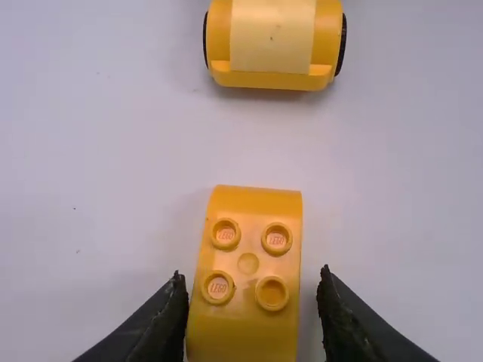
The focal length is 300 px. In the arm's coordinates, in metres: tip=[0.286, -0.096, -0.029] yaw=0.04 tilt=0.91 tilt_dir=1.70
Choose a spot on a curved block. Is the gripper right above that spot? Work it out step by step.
Curved block: pixel (247, 264)
Spot straight below the gripper: (249, 290)
Error right in the picture ≈ 0.000 m
Error up in the picture ≈ 0.006 m
Picture right, in the arm's axes = (cos(yaw), sin(yaw)) = (cos(0.04), sin(0.04)) = (0.999, 0.040)
Picture up, in the arm's axes = (-sin(yaw), cos(yaw)) = (-0.040, 0.999)
Move = error right × picture right + error up × picture up = 0.000 × (0.999, 0.040) + 0.006 × (-0.040, 0.999) = (0.000, 0.006) m
Target = tip + move = (0.286, -0.096) + (0.000, 0.006) = (0.286, -0.090) m
Distance to move = √(0.000² + 0.006²) = 0.006 m
Lined up (within 0.02 m)? 0.006 < 0.02, so yes
